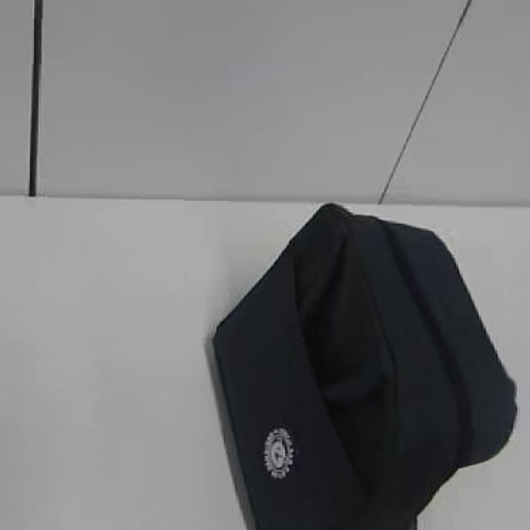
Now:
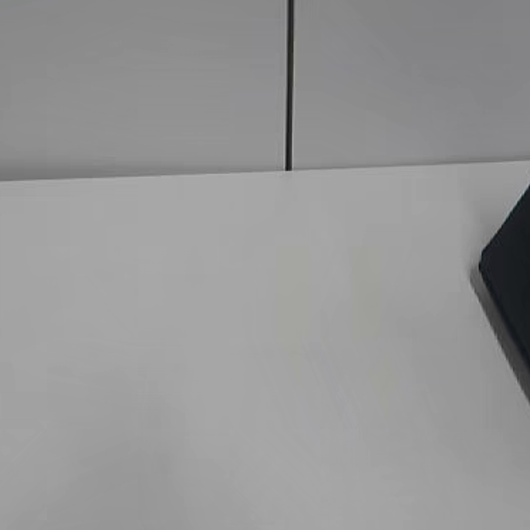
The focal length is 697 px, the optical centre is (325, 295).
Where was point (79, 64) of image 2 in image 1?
out of view
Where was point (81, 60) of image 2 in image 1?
out of view
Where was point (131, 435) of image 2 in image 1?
out of view
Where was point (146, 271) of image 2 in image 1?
out of view
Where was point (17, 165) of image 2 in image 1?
out of view
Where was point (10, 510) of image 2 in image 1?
out of view
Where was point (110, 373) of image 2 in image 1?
out of view
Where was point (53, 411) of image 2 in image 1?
out of view
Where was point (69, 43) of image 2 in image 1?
out of view
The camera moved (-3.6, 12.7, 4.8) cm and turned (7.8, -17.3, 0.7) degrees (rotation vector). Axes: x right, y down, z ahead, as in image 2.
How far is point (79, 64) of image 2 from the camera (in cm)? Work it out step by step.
In image 1: out of view, so can't triangulate
Depth by eye ≈ 53.2 cm
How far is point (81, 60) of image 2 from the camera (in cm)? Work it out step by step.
In image 1: out of view, so can't triangulate
Depth by eye ≈ 53.0 cm
